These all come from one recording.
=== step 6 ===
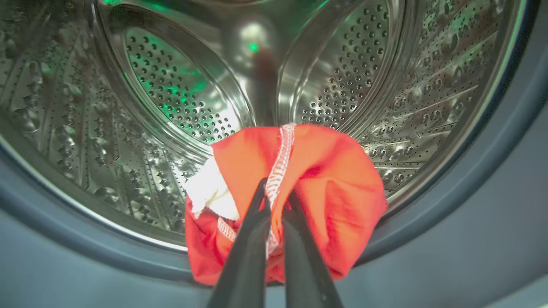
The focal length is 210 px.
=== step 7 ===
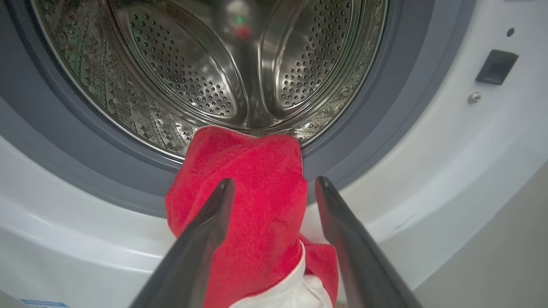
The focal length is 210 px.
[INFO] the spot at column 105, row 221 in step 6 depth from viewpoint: 17 cm
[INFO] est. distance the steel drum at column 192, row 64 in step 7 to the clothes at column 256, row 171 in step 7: 39 cm
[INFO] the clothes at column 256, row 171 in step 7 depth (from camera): 18 cm
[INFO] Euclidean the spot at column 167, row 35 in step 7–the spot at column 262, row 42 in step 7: 20 cm
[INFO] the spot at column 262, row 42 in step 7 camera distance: 46 cm
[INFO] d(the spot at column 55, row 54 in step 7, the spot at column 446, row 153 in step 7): 37 cm
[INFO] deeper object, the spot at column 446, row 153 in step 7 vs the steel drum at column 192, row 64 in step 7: The steel drum at column 192, row 64 in step 7
